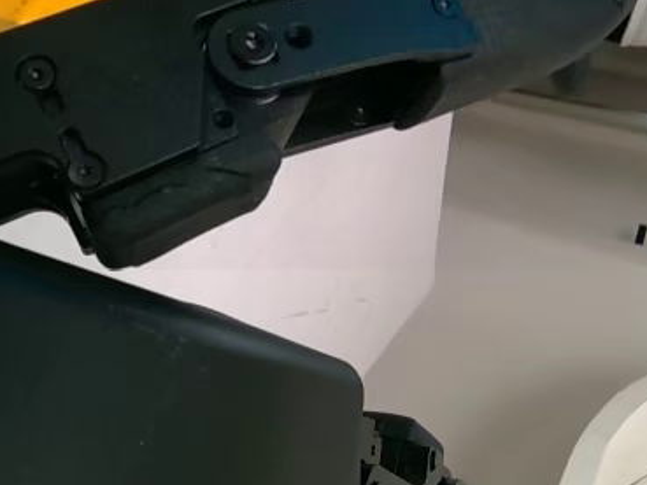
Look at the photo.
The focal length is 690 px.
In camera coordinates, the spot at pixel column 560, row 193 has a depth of 5.4 feet.
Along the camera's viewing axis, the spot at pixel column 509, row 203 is 5.3 feet out.
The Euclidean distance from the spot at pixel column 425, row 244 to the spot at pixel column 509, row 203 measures 2.5 feet.
